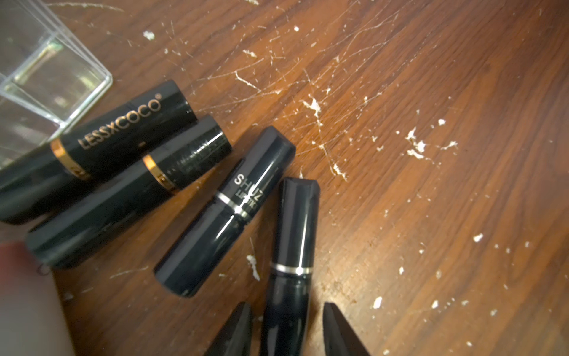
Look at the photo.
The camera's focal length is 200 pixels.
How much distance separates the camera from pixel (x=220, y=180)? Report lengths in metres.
0.103 m
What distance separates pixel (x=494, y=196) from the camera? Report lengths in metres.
0.135 m
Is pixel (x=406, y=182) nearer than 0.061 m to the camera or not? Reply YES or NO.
NO
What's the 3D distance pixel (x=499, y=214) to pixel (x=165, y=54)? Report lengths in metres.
0.225 m
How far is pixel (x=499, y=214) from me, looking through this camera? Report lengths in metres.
0.135 m
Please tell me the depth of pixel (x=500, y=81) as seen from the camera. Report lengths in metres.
0.147 m
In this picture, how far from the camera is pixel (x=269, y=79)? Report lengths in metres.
0.114 m
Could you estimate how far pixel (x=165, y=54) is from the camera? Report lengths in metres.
0.105 m
